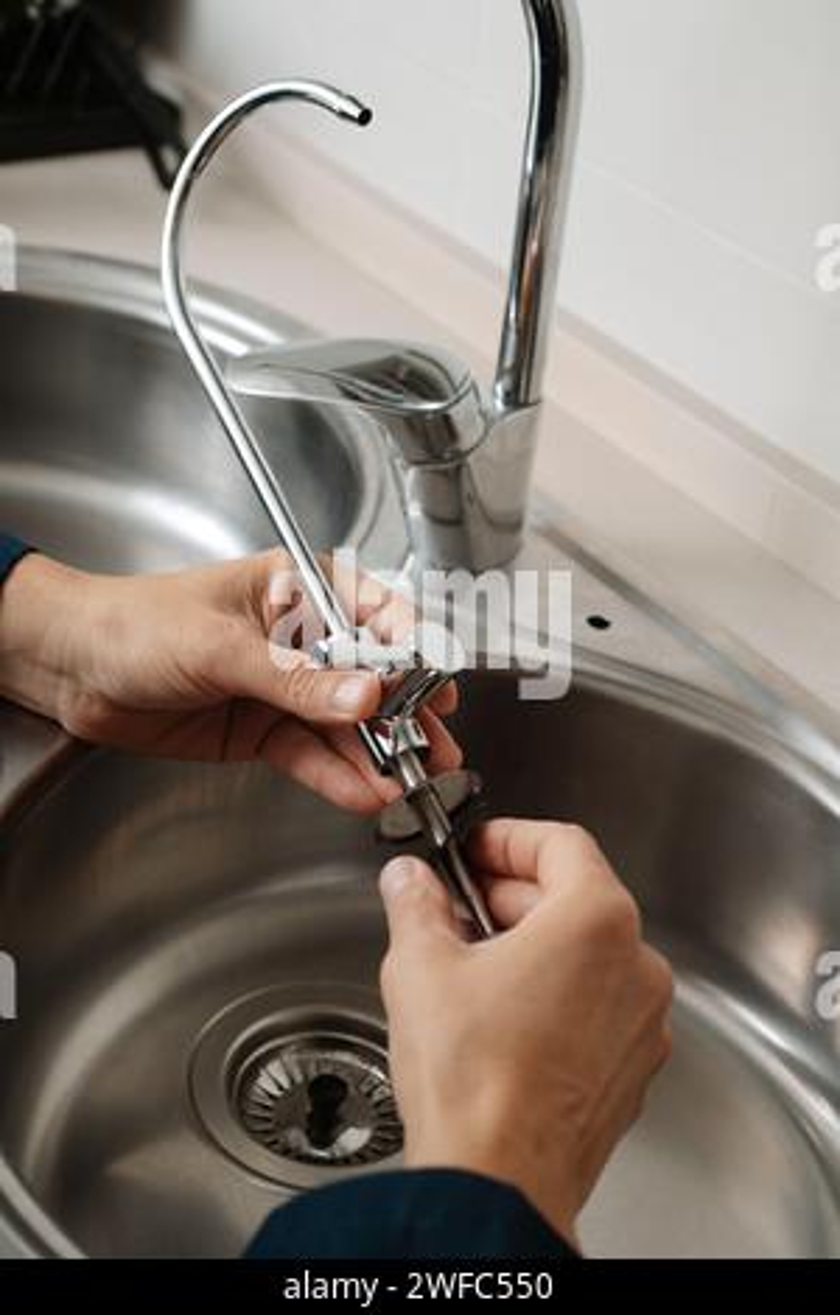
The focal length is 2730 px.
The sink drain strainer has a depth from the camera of one hundred eighteen centimetres.
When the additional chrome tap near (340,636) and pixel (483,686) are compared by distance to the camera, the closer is the additional chrome tap near (340,636).
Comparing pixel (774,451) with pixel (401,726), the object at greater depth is pixel (774,451).
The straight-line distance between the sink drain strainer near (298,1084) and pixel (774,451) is thirty-six centimetres.
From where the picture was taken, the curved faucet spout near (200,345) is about one hundred fourteen centimetres away.
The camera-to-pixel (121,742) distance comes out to one hundred sixteen centimetres.
